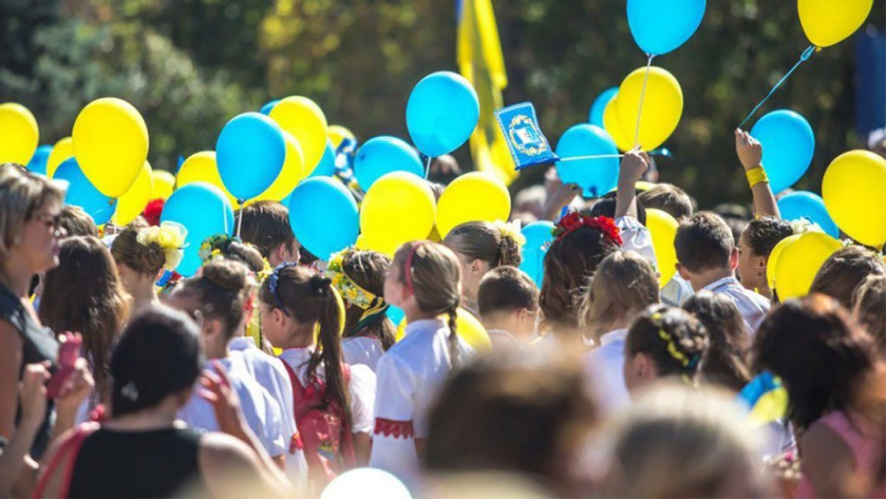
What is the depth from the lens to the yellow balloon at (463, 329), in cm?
985.2
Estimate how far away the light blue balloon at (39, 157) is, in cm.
1939.1
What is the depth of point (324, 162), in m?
17.359
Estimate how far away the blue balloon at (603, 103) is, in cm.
2051.6
